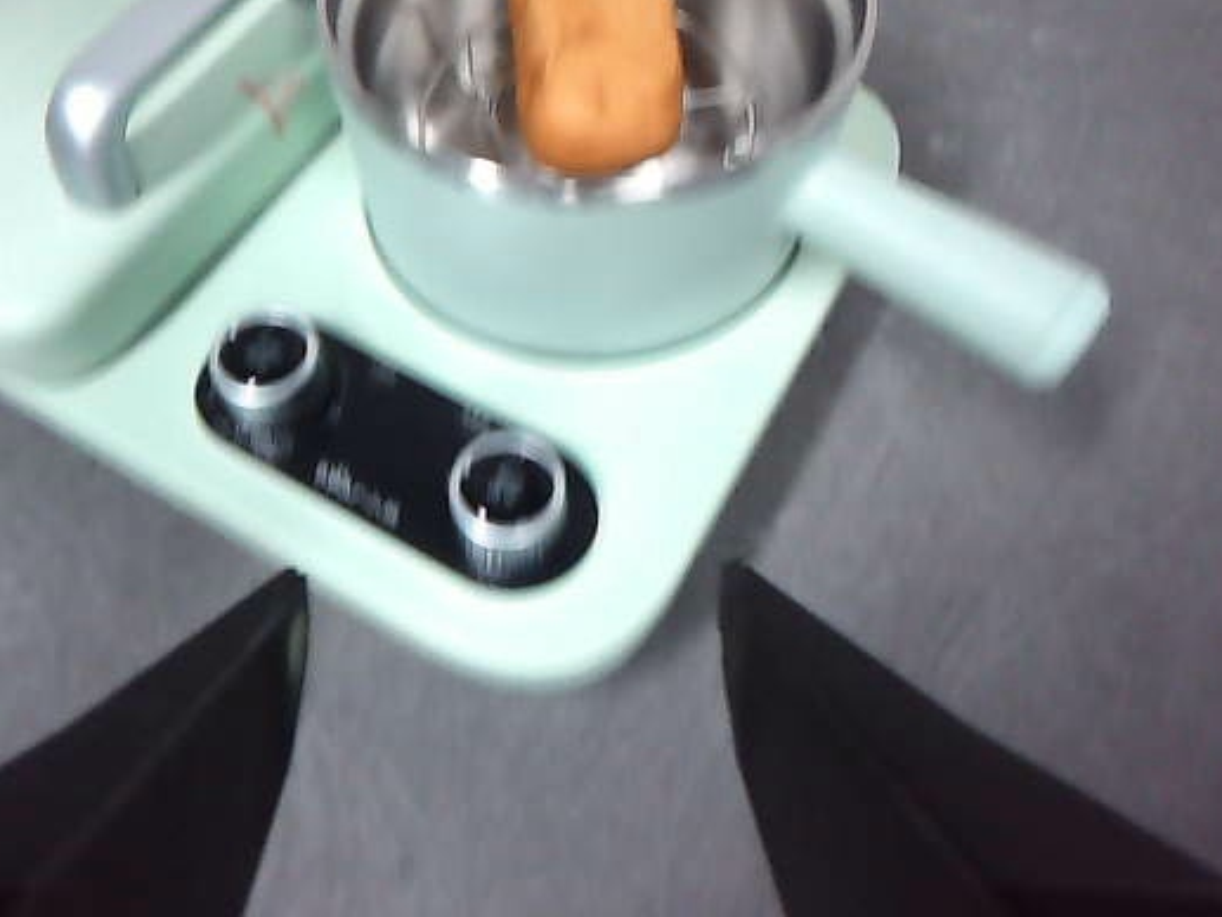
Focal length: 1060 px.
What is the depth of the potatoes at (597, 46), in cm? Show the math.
Physical size ≈ 4.9 cm
Edge pixels: (511, 54), (678, 39)
Size in the image = √((678 − 511)² + (54 − 39)²) = 168 px
Depth = focal length × physical size ÷ size in the image = 1060 × 4.9 ÷ 168 = 30.9 cm
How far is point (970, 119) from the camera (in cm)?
46.1
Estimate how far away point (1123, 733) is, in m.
0.33
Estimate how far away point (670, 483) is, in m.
0.31
